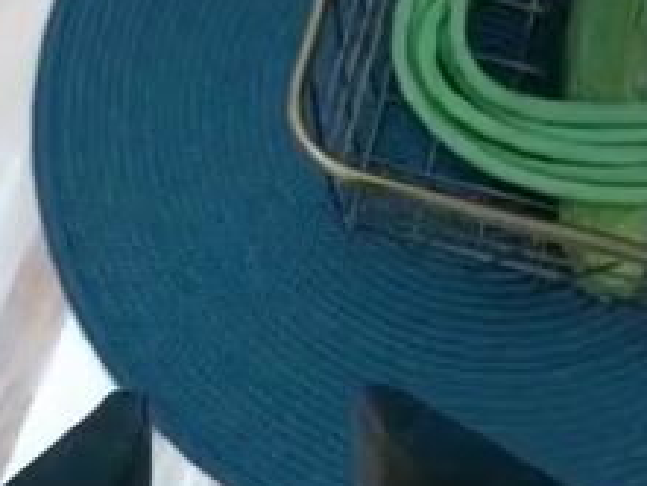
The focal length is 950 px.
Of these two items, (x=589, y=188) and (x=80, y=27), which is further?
(x=80, y=27)

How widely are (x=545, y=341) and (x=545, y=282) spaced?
2.4 centimetres

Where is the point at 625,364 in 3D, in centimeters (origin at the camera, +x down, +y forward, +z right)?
(4.8, 39.3, 11.5)

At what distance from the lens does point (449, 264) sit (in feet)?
1.304

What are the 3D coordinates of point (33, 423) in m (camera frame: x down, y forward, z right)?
(0.072, 0.363, -0.115)

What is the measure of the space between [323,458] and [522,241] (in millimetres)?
115

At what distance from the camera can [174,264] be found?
15.17 inches

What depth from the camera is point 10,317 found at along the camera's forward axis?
1.225 feet

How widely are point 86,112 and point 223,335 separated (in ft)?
0.371

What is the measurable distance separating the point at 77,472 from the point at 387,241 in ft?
1.057

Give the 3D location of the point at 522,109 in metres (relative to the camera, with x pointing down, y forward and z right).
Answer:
(-0.050, 0.374, 0.072)

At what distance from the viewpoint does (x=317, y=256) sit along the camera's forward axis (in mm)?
393

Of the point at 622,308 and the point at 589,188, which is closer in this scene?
the point at 589,188

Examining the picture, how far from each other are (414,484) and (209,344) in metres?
0.296

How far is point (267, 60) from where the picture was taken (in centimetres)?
41.3

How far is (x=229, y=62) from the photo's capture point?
0.412 m

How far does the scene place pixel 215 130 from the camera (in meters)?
0.403

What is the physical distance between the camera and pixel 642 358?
15.53 inches

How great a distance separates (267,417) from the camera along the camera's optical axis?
37.3cm

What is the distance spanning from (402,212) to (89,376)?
5.67 inches
